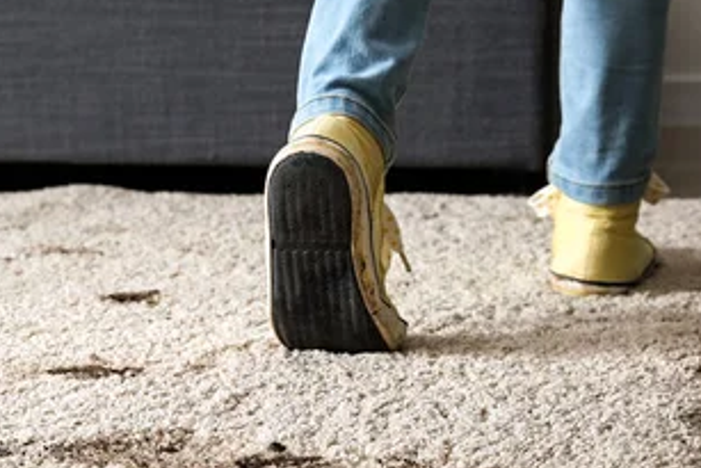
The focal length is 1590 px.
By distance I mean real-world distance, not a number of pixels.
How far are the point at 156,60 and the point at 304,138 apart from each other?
0.87m

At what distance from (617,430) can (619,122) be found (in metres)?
0.44

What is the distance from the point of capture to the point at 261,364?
1075mm

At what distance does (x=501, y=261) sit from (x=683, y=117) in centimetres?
127

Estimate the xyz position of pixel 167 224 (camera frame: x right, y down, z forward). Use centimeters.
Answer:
(-19, -1, 166)

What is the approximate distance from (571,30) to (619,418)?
0.47 metres

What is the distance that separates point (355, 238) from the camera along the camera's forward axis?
1.05m

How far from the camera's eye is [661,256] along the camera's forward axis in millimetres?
1495

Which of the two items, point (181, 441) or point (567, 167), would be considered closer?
point (181, 441)

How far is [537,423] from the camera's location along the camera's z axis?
0.95 meters

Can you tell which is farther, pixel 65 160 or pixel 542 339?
pixel 65 160

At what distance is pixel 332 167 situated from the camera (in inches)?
40.5

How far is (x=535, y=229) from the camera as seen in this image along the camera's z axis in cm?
163

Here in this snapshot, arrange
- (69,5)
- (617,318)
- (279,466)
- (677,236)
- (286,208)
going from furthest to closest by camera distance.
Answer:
(69,5) > (677,236) > (617,318) > (286,208) > (279,466)

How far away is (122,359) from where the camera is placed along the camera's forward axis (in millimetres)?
1110

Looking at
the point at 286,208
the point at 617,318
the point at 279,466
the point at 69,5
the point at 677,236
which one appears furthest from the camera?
the point at 69,5

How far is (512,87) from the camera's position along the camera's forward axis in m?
1.82

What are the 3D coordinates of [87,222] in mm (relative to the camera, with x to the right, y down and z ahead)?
(-278, -12, 1673)

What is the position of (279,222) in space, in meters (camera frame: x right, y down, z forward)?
(-0.05, -0.01, 1.05)

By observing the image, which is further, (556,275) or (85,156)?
(85,156)

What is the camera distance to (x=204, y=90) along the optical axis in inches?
74.1

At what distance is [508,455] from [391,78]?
31cm

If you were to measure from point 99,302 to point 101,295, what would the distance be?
0.10 feet
